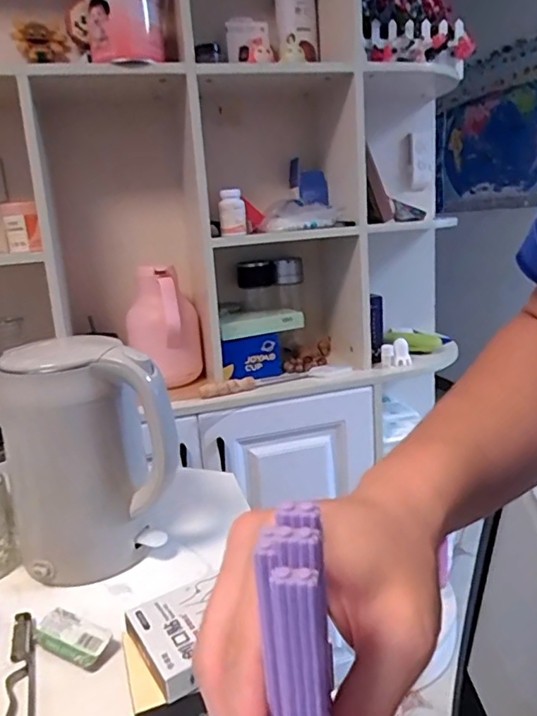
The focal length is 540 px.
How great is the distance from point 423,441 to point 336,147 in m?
0.878

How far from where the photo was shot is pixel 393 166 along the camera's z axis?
1.235 m

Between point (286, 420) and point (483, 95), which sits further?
point (483, 95)

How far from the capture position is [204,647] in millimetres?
209

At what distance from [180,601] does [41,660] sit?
15.7 cm

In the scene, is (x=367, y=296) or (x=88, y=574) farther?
(x=367, y=296)

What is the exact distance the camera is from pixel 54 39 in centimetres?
99.4

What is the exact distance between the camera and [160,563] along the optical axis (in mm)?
602

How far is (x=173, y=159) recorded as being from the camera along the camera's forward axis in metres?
1.218

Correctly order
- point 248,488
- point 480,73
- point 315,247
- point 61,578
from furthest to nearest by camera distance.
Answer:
point 480,73, point 315,247, point 248,488, point 61,578

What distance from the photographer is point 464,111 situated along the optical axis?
2508mm

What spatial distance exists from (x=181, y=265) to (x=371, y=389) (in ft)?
1.829

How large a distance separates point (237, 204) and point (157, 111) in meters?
0.278

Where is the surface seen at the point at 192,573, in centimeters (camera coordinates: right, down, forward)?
(-8.2, 23.4, 58.9)

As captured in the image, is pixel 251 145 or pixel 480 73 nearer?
pixel 251 145

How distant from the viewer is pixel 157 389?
591 mm

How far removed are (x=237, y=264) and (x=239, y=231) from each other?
5.64 inches

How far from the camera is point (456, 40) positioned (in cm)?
111.8

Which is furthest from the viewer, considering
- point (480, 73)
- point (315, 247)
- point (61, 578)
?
point (480, 73)

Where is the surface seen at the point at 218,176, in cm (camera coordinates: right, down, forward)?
(-10.3, -37.3, 109.4)

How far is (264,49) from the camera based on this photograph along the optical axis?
1031 mm

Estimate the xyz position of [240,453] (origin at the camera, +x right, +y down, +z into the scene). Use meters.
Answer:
(-0.053, 0.184, 1.036)

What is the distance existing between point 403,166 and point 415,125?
0.105 metres
